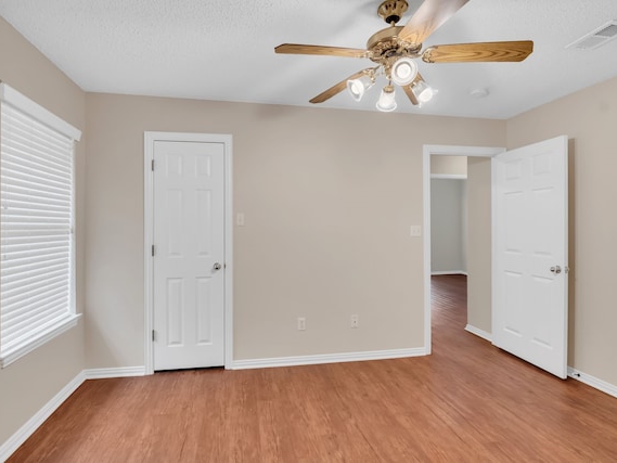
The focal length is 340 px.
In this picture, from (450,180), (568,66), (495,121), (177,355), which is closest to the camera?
(568,66)

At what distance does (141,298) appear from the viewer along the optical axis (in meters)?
2.88

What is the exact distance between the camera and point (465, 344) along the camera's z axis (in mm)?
3703

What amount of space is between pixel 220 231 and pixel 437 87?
2.19 metres

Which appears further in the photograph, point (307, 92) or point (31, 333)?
point (307, 92)

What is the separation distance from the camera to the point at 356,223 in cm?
329

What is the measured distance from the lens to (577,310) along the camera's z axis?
2931mm

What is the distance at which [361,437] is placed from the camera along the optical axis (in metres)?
2.07

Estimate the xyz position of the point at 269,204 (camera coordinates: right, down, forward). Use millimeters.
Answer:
(-359, -248, 3097)

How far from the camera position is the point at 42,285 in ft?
7.32

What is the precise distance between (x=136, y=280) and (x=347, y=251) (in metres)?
1.91

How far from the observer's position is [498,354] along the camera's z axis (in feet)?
11.3

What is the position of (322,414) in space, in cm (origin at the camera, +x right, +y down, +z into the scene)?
(9, 124, 231)

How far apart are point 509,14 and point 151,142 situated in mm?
2653

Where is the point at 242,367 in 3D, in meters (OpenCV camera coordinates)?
(-0.59, 1.21, 3.03)

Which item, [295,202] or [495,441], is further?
[295,202]

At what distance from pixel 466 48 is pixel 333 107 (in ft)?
5.93

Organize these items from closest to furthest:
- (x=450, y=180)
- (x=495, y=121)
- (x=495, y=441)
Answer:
(x=495, y=441)
(x=495, y=121)
(x=450, y=180)

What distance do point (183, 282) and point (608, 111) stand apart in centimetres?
367

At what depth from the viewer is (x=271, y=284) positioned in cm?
311

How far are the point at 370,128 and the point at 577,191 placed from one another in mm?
1836

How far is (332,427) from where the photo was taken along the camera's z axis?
2.16 metres

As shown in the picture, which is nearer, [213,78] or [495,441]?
[495,441]
